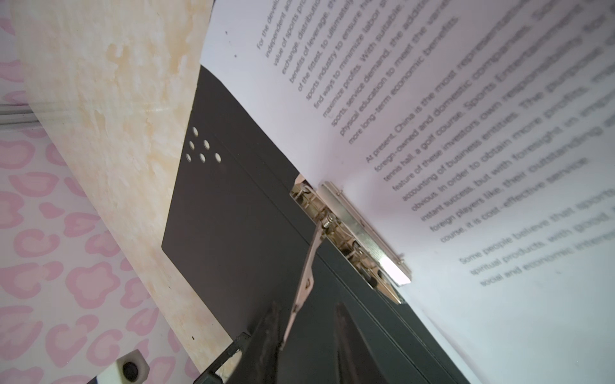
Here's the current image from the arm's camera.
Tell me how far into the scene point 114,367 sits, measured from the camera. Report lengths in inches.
8.0 inches
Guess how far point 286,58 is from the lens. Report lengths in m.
0.114 metres
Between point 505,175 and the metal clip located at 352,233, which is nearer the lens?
Point 505,175
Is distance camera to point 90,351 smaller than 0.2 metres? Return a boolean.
False
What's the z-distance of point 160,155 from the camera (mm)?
228 millimetres
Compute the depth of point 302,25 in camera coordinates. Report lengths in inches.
4.1 inches
